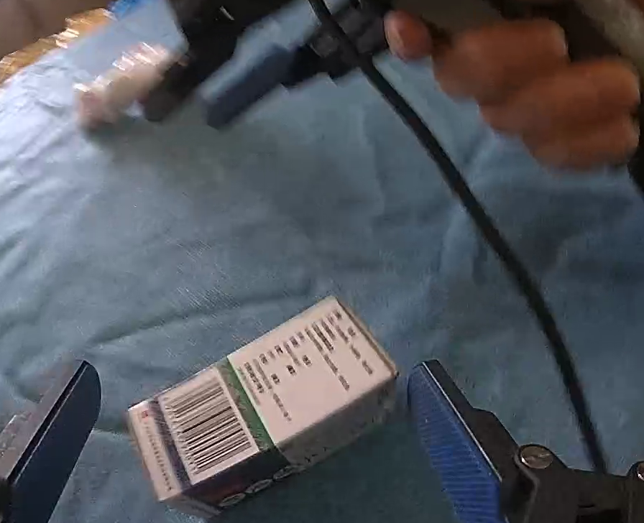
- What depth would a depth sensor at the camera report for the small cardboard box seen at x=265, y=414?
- 11.2cm
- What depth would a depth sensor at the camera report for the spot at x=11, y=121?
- 33.7cm
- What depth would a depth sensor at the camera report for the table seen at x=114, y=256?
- 20.3cm
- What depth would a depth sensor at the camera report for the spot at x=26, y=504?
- 5.8cm
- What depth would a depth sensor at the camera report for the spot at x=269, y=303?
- 17.6cm
